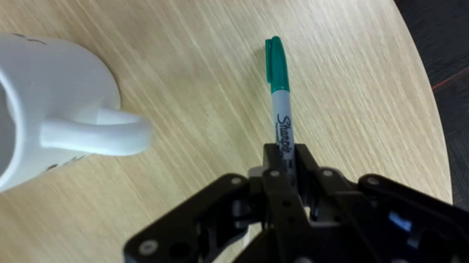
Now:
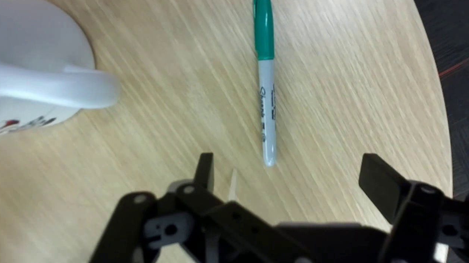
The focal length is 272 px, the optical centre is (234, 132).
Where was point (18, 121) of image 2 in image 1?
[56, 164]
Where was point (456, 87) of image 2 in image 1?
[445, 102]
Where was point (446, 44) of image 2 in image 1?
[435, 61]
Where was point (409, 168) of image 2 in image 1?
hidden
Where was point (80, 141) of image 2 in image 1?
[102, 174]
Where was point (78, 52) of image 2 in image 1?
[107, 94]
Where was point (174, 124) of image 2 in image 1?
[193, 157]
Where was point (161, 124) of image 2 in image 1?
[181, 157]
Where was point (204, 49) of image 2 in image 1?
[223, 88]
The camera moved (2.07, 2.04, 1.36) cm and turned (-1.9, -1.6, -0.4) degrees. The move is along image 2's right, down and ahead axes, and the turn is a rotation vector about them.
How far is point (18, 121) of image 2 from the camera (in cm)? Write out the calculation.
Same point in image 1: (56, 164)
Lens distortion: small
Without the rotation = (56, 164) rotated by (1.9, 1.6, 0.4) degrees = (67, 153)
Disparity in x = 67 − 18 = 49 px
Pixels from centre = 67 − 234 = -167 px
Depth = (focal length × move right − pixels from centre × move ahead) / disparity = (272 × 2.07 − (-167) × 1.36) / 49 = (563.04 − (-227.12)) / 49 = 790.16 / 49 = 16.1 cm
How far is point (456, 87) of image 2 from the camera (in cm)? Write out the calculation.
Same point in image 1: (445, 102)
Lens distortion: small
Without the rotation = (445, 102) rotated by (1.9, 1.6, 0.4) degrees = (459, 94)
Disparity in y = 94 − 87 = 7 px, too small to triangulate
Depth by eye ≈ 101.0 cm
